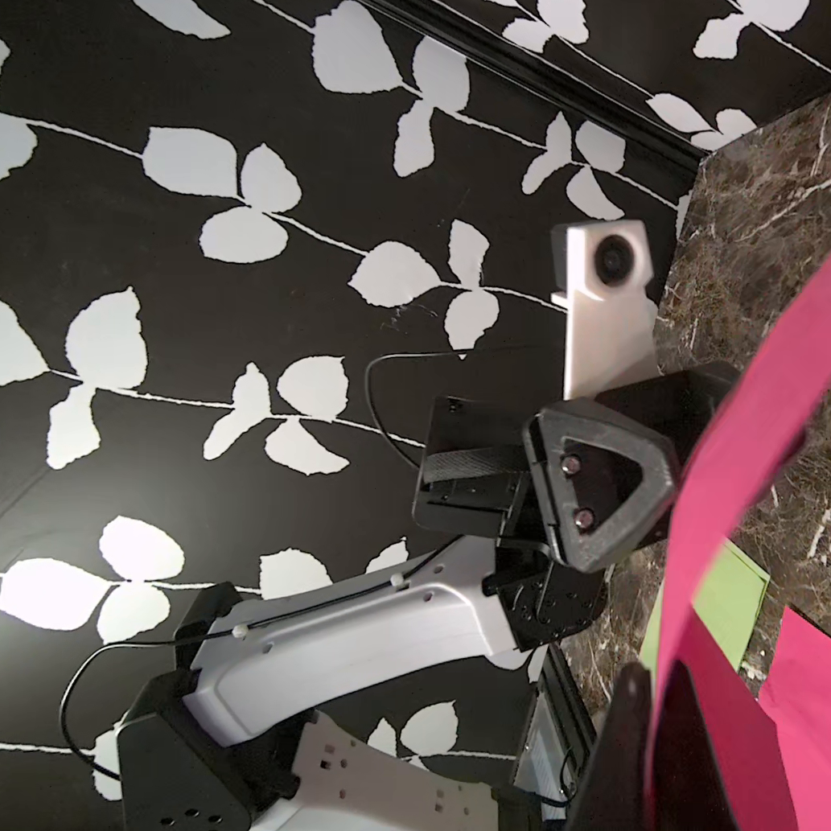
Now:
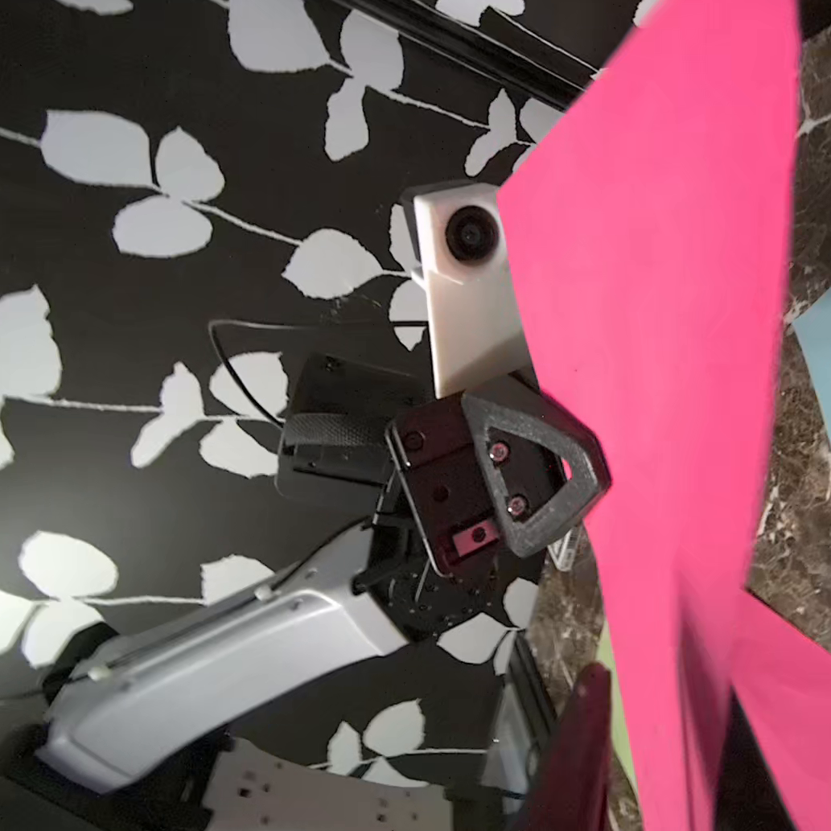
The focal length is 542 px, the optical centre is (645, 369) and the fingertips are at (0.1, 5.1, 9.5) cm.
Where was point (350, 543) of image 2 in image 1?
[472, 546]
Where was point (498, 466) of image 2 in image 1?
[570, 478]
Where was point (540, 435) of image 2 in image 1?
[620, 445]
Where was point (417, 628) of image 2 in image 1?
[527, 635]
